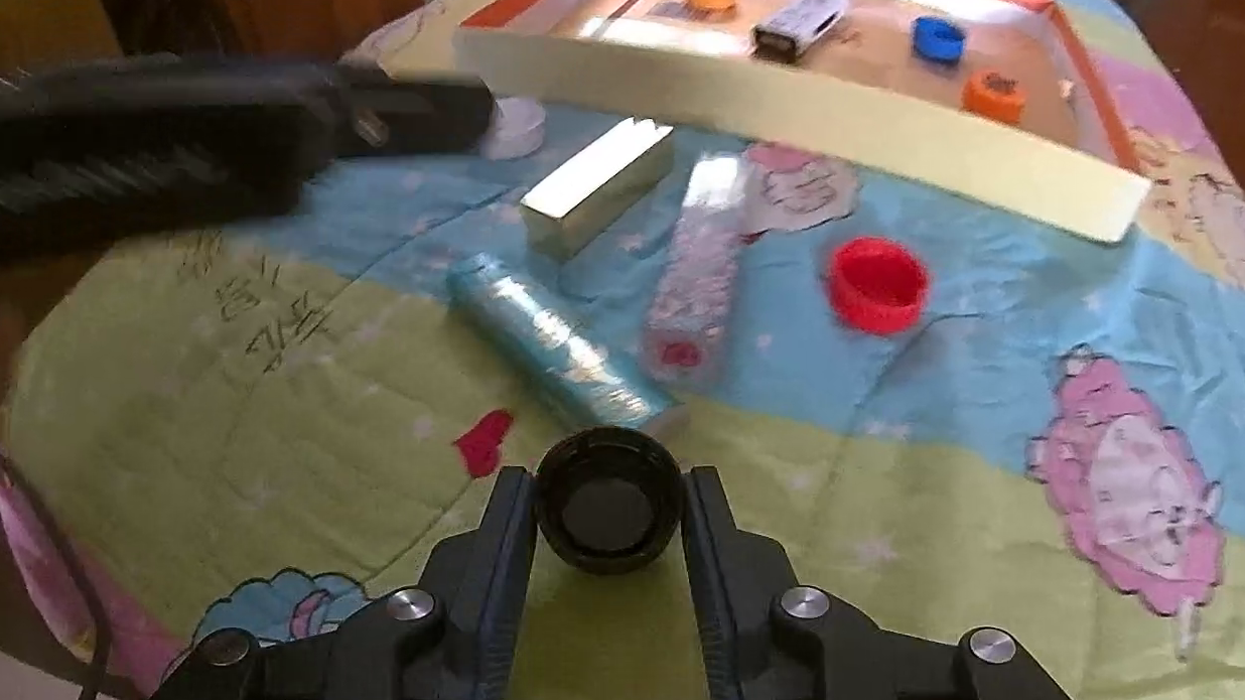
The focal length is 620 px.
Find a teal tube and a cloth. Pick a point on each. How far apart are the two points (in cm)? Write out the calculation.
Teal tube: pixel (555, 340), depth ≈ 16.0 cm
Cloth: pixel (928, 542), depth ≈ 12.5 cm
Difference across the image ≈ 10.0 cm
Depth difference = 16.0 − 12.5 = 3.5 cm
Straight-line distance = √(difference across the image² + depth difference²) = √(10.0² + 3.5²) = 10.6 cm
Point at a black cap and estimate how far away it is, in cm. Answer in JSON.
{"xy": [610, 509], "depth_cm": 12.0}
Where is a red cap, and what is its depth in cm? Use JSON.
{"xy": [877, 285], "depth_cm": 17.4}
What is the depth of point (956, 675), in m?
0.063
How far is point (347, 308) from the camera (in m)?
0.187
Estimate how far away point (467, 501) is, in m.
0.143
